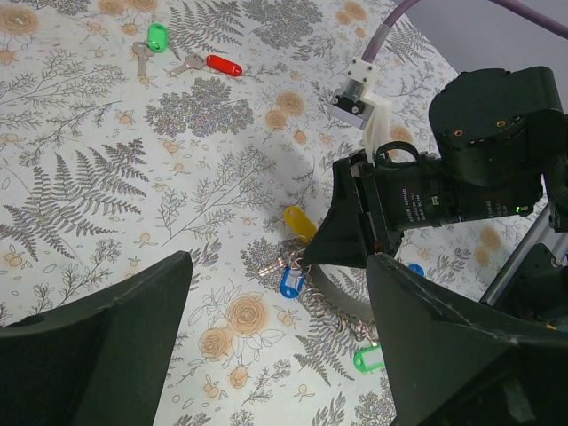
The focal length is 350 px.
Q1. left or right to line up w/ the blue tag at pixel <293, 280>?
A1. right

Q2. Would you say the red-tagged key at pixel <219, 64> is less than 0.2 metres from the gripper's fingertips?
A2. no

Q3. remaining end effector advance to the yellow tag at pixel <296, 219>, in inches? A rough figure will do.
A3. about 7 inches

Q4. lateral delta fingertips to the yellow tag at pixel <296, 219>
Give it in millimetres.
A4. 16 millimetres to the right

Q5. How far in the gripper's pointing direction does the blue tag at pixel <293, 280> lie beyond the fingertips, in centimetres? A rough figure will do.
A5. about 11 centimetres

